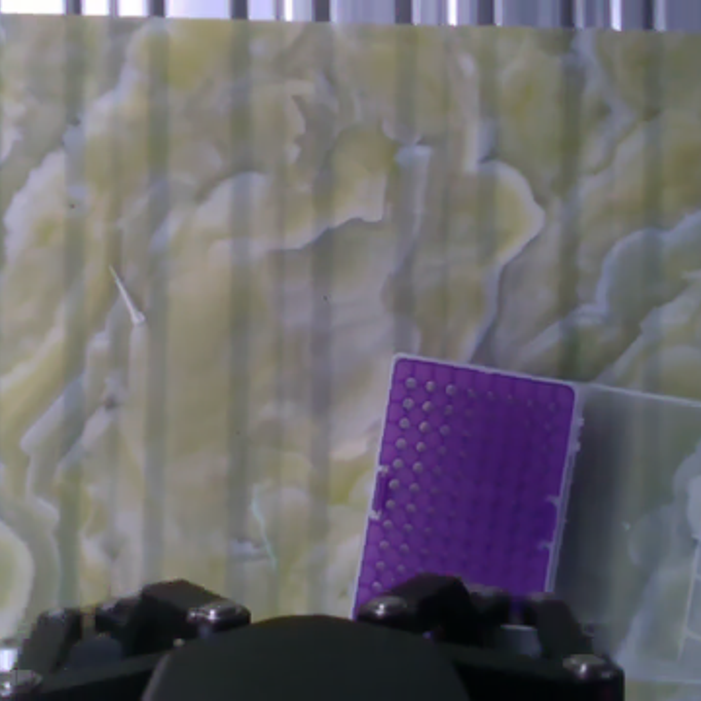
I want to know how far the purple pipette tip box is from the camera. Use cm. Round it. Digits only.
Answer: 38
